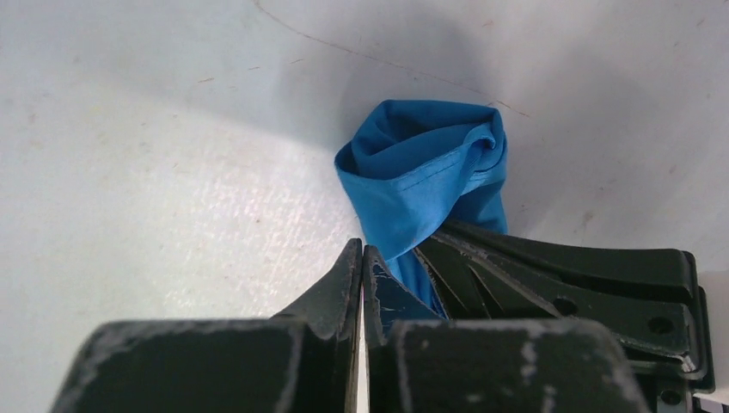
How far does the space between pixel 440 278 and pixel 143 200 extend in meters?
0.145

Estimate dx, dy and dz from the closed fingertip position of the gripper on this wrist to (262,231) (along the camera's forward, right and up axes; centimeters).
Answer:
(3.1, -4.9, 0.6)

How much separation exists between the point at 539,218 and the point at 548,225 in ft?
0.044

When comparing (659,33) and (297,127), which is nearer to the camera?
(297,127)

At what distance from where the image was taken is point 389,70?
15.7 centimetres

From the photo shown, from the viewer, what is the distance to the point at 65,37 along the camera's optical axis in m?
0.117

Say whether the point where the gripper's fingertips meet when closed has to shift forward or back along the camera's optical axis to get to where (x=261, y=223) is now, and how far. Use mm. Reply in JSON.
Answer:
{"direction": "forward", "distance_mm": 29}

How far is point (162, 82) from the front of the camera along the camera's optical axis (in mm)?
132

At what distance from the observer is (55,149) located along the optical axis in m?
0.133

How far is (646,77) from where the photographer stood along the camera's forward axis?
20.5 cm

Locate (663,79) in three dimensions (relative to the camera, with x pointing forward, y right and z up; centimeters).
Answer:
(21.1, 17.1, 7.4)

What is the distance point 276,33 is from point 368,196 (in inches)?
2.73

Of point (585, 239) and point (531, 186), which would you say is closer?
point (531, 186)

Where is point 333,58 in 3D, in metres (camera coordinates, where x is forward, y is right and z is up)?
(0.147, -0.013, 0.060)

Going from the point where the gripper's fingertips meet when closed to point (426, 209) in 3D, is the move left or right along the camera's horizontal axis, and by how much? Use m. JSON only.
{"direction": "right", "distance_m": 0.025}

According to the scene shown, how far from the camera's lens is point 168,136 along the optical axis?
0.470ft

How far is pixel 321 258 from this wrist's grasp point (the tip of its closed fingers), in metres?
0.059

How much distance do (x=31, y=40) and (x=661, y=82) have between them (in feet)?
0.960

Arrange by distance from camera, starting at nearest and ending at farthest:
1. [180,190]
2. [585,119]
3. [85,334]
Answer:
[180,190], [85,334], [585,119]

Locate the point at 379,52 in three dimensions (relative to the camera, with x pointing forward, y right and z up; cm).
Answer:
(15.1, 0.5, 6.4)

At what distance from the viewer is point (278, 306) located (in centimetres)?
21.1

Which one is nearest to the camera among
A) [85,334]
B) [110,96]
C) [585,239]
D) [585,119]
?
[110,96]

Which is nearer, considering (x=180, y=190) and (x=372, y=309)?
(x=372, y=309)

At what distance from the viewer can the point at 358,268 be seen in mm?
113

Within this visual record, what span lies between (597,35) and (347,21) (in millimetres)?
128

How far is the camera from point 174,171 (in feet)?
0.496

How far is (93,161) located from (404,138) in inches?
4.90
